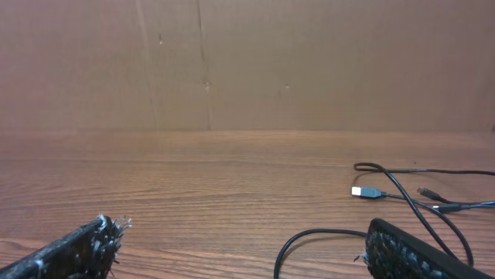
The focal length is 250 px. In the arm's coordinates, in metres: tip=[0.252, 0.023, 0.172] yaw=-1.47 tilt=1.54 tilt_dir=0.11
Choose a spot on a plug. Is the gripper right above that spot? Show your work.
Plug: at (365, 191)
Going straight down, the gripper lands: below the image
Gap right in the image ≈ 0.174 m
Gap up in the image ≈ 0.242 m
Image right, in the arm's axes = (cos(yaw), sin(yaw)) = (cos(-1.47), sin(-1.47)) = (0.101, -0.995)
Image up, in the arm's axes = (-sin(yaw), cos(yaw)) = (0.995, 0.101)
Move = gap right × image right + gap up × image up = 0.174 × (0.101, -0.995) + 0.242 × (0.995, 0.101) = (0.258, -0.149) m
Target = tip + move = (0.252, 0.023) + (0.258, -0.149) = (0.510, -0.126) m
Length of the move = √(0.258² + (-0.149)²) = 0.298 m
Lined up (within 0.02 m)? 0.298 ≥ 0.02, so no
